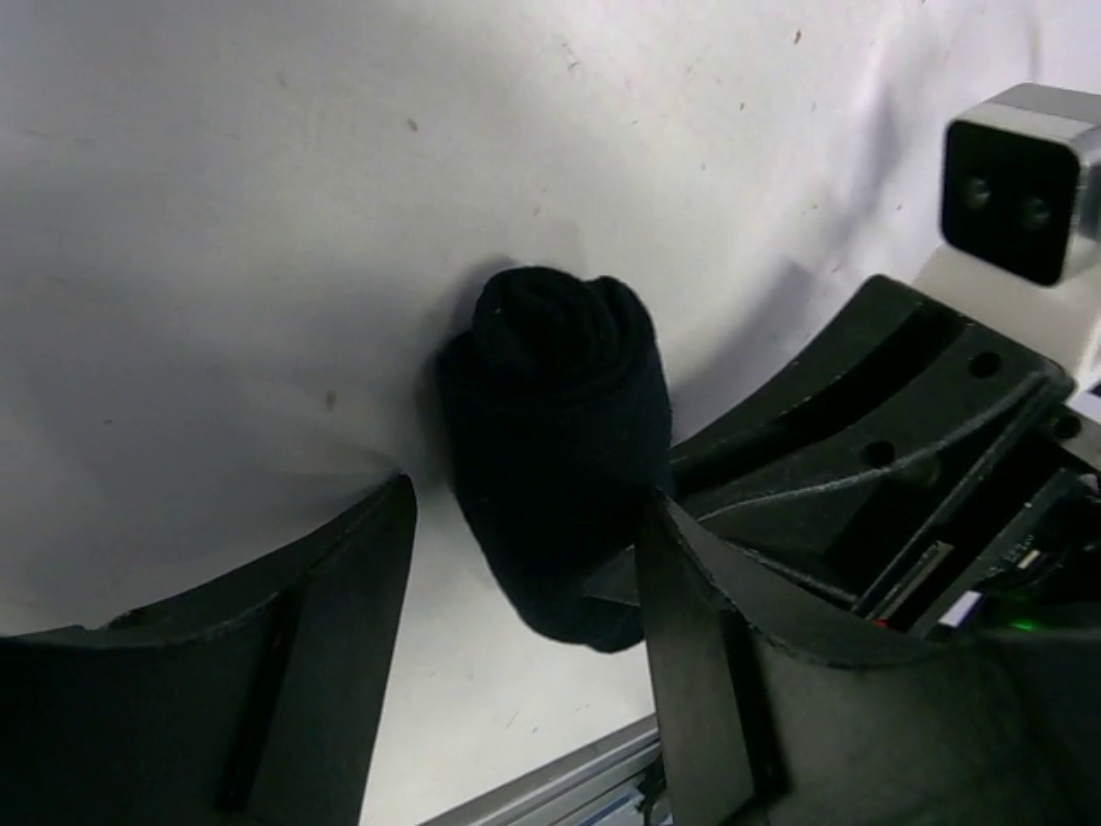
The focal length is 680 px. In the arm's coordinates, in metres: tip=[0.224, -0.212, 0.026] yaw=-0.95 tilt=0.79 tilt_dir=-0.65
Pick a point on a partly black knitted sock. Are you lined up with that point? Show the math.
Partly black knitted sock: pixel (553, 382)
Going straight down, the gripper lands at: (521, 497)
Offset right in the image ≈ 0.007 m
Offset up in the image ≈ 0.029 m
Image right, in the arm's axes = (cos(yaw), sin(yaw)) = (cos(-0.95), sin(-0.95)) = (0.582, -0.813)
Image up, in the arm's axes = (-sin(yaw), cos(yaw)) = (0.813, 0.582)
Move = offset right · image right + offset up · image up = 0.007 · (0.582, -0.813) + 0.029 · (0.813, 0.582) = (0.028, 0.011) m
Goal = tip + move = (0.224, -0.212) + (0.028, 0.011) = (0.252, -0.201) m
Length of the move = √(0.028² + 0.011²) = 0.030 m
Lined up (within 0.02 m)? 0.030 ≥ 0.02, so no
